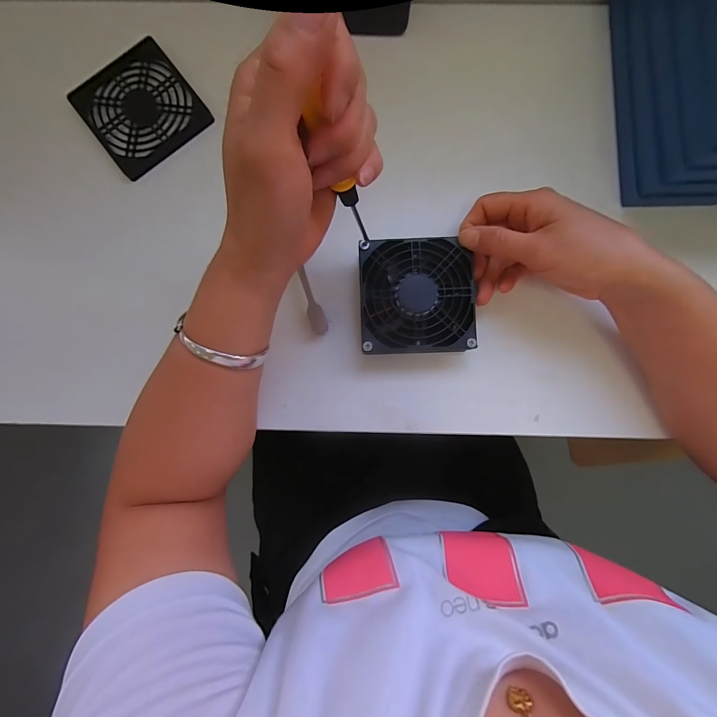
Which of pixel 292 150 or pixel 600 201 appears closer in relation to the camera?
pixel 292 150

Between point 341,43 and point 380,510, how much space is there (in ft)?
1.43

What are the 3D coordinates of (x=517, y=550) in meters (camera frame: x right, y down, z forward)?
(0.123, 0.149, 0.254)

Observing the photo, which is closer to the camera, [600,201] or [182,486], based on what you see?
[182,486]

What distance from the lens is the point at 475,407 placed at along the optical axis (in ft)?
0.95

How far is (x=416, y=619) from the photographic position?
20.9 cm

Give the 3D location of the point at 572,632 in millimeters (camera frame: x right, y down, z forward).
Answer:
(129, 165, 197)

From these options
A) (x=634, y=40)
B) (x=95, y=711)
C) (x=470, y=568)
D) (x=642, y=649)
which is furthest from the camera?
(x=634, y=40)

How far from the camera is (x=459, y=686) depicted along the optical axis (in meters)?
0.17

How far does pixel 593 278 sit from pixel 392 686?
27.3 cm

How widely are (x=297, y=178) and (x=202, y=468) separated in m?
0.20

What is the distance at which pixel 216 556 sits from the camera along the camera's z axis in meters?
0.23

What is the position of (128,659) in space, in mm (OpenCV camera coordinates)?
(-110, 144, 157)

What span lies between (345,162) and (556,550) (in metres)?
0.30

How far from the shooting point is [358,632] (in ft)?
0.65

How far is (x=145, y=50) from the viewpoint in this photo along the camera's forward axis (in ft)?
0.98

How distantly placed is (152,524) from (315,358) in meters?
0.16

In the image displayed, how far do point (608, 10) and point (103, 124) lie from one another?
18.67 inches

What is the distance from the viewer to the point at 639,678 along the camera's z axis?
6.57 inches

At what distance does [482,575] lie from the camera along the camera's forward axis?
0.24 metres

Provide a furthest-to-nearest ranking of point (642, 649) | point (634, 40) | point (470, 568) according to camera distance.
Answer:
1. point (634, 40)
2. point (470, 568)
3. point (642, 649)

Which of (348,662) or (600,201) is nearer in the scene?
(348,662)

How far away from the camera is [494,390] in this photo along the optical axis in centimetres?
29.1
